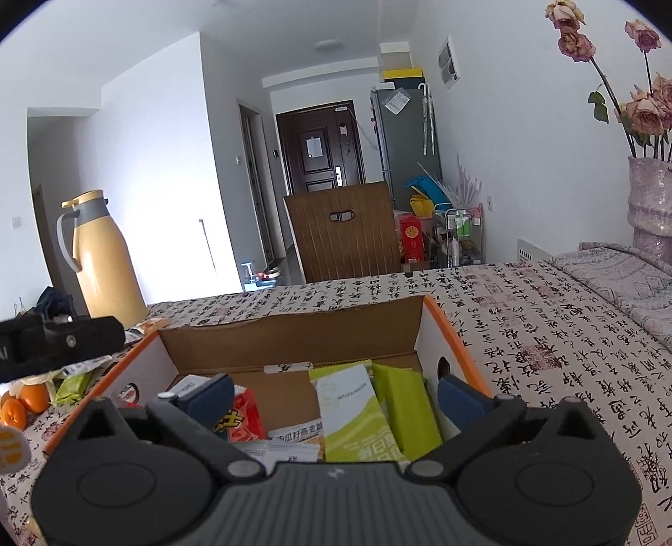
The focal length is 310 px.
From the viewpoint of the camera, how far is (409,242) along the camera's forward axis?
1.807 meters

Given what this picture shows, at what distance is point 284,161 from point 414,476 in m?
4.936

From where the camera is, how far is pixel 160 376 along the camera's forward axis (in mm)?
332

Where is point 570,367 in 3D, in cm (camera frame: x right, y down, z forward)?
(24.5, 6.8, 25.7)

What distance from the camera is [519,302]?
413 mm

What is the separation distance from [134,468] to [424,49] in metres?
3.213

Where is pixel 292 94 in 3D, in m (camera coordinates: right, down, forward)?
(-0.673, -3.148, 3.907)

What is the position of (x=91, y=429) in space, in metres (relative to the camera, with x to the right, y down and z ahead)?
(-0.067, 0.034, 0.061)

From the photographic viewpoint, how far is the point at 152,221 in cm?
261.5

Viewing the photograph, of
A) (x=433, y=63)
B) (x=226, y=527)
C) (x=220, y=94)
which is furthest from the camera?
(x=220, y=94)

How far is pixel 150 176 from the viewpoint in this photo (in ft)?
7.999

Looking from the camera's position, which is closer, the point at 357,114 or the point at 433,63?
the point at 433,63

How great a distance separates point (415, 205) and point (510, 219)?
1.199 m

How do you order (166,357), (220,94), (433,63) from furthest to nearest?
(220,94) > (433,63) > (166,357)

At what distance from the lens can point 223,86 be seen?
8.131ft

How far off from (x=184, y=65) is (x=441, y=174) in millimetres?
2692

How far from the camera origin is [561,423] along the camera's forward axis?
0.209 feet

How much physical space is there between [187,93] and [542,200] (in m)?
2.869

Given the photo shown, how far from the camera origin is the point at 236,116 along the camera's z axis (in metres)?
2.847

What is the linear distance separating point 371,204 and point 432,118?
6.786 ft

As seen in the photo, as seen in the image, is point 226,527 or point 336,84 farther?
point 336,84

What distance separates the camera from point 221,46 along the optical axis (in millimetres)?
2315
